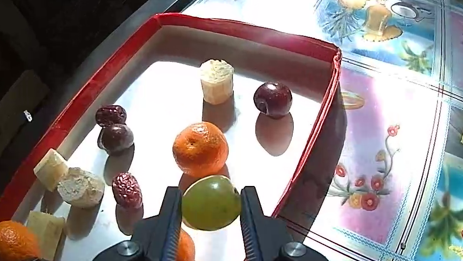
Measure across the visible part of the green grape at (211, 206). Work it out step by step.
Physical size ≈ 2.2 cm
Edge pixels: (202, 178), (218, 228)
Size in the image = √((218 − 202)² + (228 − 178)²) = 52 px
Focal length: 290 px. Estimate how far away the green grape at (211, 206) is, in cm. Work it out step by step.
Depth = focal length × physical size / size in the image = 290 × 2.2 / 52 = 12.3 cm
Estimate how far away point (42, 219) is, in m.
0.182
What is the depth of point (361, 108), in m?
0.197
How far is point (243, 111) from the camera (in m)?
0.223
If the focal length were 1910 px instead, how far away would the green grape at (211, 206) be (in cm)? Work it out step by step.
Depth = focal length × physical size / size in the image = 1910 × 2.2 / 52 = 80.8 cm
